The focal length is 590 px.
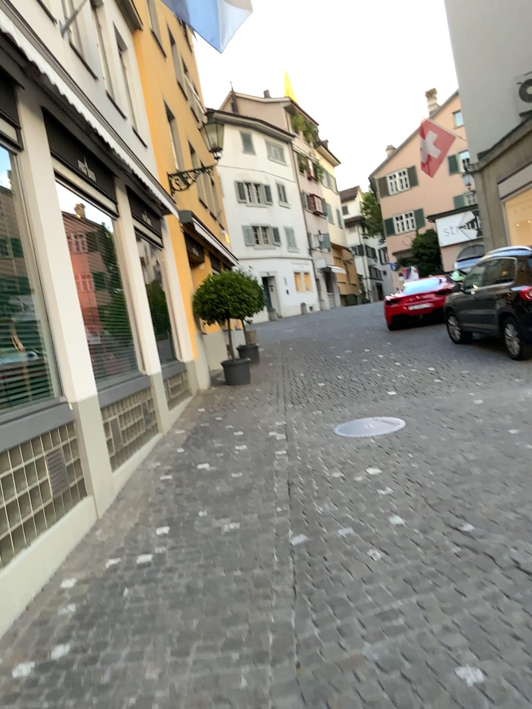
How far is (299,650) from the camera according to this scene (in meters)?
2.45

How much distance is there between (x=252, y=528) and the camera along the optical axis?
383 centimetres

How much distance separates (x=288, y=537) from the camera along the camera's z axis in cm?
361

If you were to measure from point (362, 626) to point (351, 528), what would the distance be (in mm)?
1051

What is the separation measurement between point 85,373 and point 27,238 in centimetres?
113

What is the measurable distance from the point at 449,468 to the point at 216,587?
2.09 meters

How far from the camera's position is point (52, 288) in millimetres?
4539

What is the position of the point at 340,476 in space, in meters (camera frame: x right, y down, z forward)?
(0.60, 1.02, 4.59)

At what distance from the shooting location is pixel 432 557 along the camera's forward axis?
3.08 meters

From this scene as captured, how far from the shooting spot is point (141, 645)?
266cm

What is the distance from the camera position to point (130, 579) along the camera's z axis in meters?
3.37

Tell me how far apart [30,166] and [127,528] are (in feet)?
9.23

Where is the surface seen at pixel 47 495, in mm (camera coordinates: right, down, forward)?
(-1419, 972, 3820)

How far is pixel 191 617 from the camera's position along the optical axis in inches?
112

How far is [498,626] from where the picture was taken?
2.39 meters

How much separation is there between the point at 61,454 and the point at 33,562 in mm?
911

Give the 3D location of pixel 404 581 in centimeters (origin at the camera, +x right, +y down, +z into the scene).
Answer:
(68, 115, 287)
